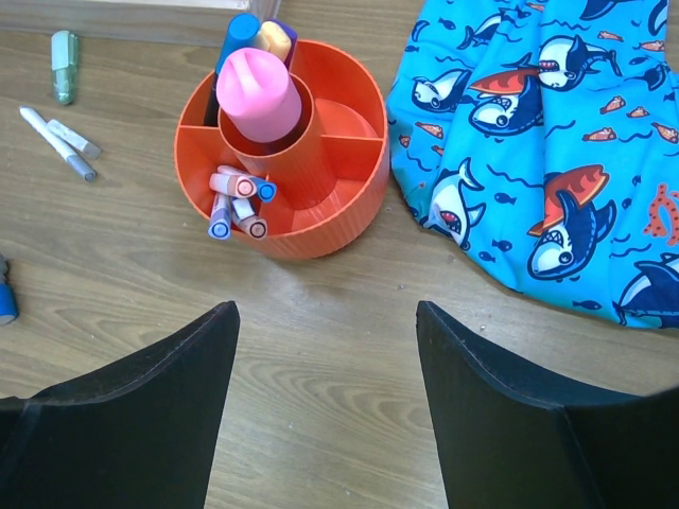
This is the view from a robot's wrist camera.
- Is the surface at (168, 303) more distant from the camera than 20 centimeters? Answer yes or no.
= Yes
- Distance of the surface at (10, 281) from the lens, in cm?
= 39.6
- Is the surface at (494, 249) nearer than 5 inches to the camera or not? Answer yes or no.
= No
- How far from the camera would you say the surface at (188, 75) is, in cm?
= 42.0
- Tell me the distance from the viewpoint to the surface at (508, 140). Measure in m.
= 0.320
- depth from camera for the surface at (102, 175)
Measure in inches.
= 16.1
